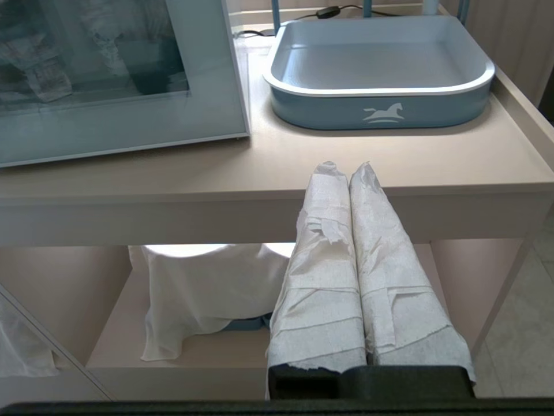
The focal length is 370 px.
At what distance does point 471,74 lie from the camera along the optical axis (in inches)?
22.11

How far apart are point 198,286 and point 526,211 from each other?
0.590 meters

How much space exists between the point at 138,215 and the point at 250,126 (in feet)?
0.625

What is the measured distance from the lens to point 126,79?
0.464 m

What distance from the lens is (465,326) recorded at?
71.0 centimetres

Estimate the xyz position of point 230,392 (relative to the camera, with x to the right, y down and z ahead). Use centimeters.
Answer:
(-10.6, 43.0, 88.4)

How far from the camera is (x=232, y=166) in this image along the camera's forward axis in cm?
49.3

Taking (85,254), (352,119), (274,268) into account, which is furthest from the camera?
(85,254)

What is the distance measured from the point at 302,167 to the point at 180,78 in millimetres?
181

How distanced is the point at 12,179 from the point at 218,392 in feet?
2.063

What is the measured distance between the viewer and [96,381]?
2.949 feet

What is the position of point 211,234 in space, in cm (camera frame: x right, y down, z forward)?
(-8.7, 3.6, 51.7)

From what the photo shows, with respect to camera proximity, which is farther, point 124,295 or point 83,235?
point 124,295

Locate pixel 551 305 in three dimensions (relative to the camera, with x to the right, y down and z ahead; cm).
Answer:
(95.1, 34.0, 120.0)

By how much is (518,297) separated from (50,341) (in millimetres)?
1369

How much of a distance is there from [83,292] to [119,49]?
59.3 cm

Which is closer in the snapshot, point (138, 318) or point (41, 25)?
point (41, 25)

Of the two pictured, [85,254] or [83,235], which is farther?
[85,254]

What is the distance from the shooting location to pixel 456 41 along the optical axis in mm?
669

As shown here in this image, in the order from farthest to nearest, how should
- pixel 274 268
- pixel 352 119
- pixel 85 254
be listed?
pixel 85 254, pixel 274 268, pixel 352 119

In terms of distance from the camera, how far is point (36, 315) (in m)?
0.735

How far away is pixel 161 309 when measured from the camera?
808 mm

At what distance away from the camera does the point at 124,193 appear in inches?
18.79
